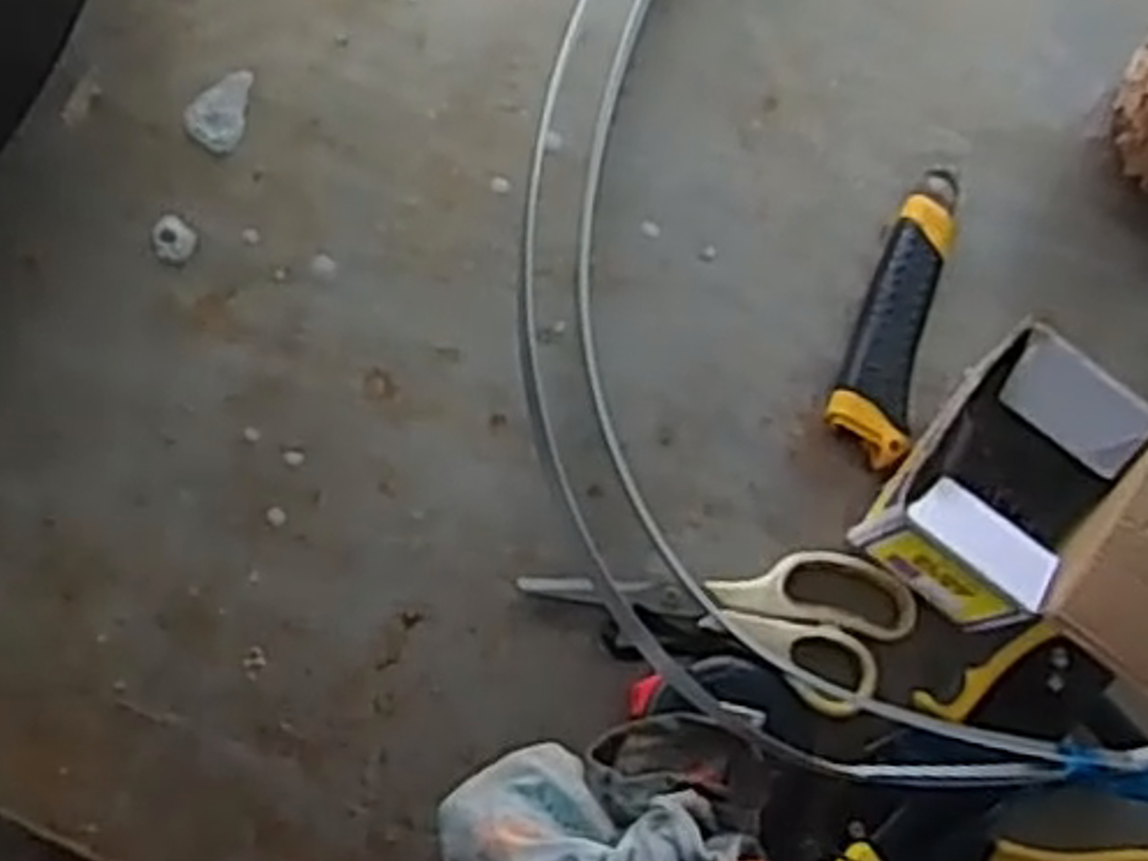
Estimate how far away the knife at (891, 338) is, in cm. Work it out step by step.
Opposite edges: (940, 168), (874, 473)
Actual span parallel to the image plane ≈ 15.6 cm
Span in pixels = √((940 − 874)² + (473 − 168)²) = 312 px
Focal length ≈ 1450 px
Distance from the camera = focal length × actual span / span in pixels = 1450 × 15.6 / 312 = 72.5 cm
